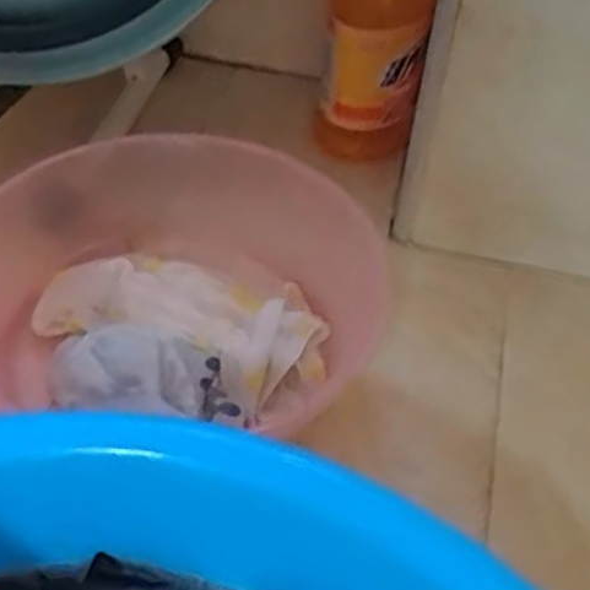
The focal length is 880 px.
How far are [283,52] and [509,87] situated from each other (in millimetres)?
319

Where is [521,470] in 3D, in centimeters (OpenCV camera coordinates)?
(15.4, 11.9, 61.5)

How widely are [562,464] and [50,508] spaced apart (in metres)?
0.358

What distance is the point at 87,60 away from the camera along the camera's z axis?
0.660 m

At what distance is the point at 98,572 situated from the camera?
427mm

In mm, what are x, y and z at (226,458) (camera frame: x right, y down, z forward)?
(-31, 74, 401)

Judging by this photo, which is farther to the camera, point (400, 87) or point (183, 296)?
point (400, 87)

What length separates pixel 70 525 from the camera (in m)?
0.420

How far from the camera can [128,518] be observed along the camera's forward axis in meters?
0.419

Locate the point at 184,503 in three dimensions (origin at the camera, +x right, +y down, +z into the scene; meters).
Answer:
(-0.051, 0.096, 0.409)

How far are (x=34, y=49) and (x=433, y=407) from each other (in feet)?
1.295

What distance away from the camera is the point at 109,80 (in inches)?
34.18

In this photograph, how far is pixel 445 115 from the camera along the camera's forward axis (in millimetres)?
660

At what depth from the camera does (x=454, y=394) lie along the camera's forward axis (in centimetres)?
64.2

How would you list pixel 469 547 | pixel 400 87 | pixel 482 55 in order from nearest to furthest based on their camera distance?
1. pixel 469 547
2. pixel 482 55
3. pixel 400 87

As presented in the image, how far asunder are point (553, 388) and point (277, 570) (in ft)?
1.020

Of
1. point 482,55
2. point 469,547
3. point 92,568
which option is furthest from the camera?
point 482,55

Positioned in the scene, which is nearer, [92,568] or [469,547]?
[469,547]

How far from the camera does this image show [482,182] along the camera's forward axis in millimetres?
698

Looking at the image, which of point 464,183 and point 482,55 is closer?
point 482,55

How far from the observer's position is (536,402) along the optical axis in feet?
2.103

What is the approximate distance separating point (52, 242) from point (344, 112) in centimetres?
29.4

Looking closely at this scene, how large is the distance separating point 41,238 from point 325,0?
0.347 metres
